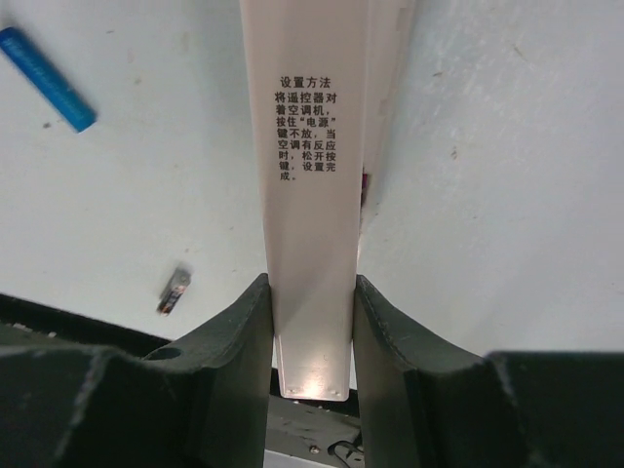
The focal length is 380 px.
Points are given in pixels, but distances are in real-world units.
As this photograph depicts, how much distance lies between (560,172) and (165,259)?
20.8 centimetres

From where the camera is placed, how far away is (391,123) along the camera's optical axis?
14.9cm

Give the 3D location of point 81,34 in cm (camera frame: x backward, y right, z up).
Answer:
(-14.7, -9.2, 7.9)

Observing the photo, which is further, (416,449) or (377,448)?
(377,448)

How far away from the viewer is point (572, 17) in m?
0.117

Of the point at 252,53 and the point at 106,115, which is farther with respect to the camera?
the point at 106,115

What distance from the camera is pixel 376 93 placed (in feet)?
0.464

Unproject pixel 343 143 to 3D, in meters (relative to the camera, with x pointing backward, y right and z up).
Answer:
(-0.099, 0.007, 0.024)

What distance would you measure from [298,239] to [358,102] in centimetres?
4.4

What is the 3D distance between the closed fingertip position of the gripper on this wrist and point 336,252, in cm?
3.5

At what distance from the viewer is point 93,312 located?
0.936ft

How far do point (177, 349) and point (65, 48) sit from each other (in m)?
0.145

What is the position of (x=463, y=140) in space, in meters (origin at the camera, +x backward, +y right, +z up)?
(-0.149, 0.058, 0.037)

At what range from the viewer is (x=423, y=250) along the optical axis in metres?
0.189

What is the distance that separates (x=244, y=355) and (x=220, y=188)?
11.8 centimetres

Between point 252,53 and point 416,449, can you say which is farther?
point 252,53

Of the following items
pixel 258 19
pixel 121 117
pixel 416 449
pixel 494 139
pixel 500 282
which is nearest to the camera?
pixel 416 449

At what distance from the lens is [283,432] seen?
363 millimetres

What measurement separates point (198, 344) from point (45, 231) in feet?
0.686

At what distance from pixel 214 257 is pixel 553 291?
182mm

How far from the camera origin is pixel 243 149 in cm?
16.9

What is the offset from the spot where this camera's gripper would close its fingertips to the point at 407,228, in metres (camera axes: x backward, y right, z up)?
(-0.033, 0.045, 0.021)

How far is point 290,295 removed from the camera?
129mm

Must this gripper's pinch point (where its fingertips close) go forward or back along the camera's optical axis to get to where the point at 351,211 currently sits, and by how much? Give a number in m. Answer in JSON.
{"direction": "back", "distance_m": 0.040}

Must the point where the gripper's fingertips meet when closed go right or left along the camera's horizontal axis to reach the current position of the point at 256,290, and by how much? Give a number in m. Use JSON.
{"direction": "left", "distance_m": 0.018}

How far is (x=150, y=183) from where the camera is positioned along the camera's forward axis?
191 millimetres

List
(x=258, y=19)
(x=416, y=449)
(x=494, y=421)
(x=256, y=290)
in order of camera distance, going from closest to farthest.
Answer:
(x=494, y=421) < (x=416, y=449) < (x=258, y=19) < (x=256, y=290)
